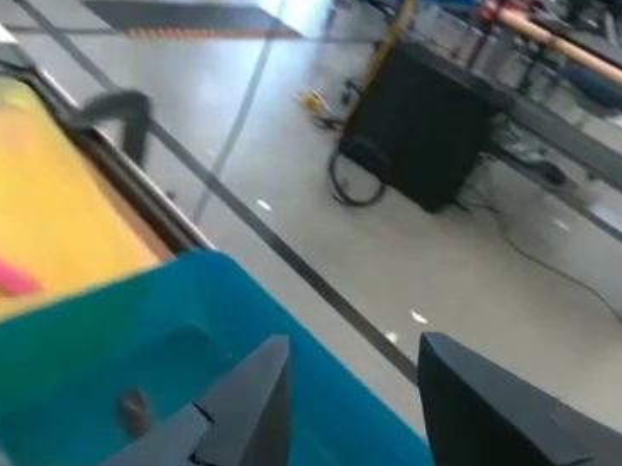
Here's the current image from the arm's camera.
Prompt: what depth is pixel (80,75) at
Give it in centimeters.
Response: Approximately 247.4 centimeters

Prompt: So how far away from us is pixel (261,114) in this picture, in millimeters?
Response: Approximately 2774 millimeters

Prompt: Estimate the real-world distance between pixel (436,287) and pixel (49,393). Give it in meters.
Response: Approximately 1.872 meters

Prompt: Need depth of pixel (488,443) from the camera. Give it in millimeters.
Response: Approximately 74 millimeters

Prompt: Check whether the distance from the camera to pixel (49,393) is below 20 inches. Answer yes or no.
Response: Yes

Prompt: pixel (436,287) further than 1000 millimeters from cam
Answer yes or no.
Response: Yes

